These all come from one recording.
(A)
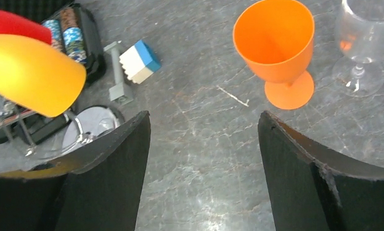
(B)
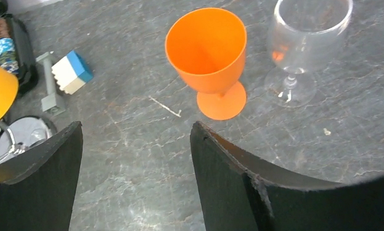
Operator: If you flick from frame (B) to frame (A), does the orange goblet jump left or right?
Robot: right
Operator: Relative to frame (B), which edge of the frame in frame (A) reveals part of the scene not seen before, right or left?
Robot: left
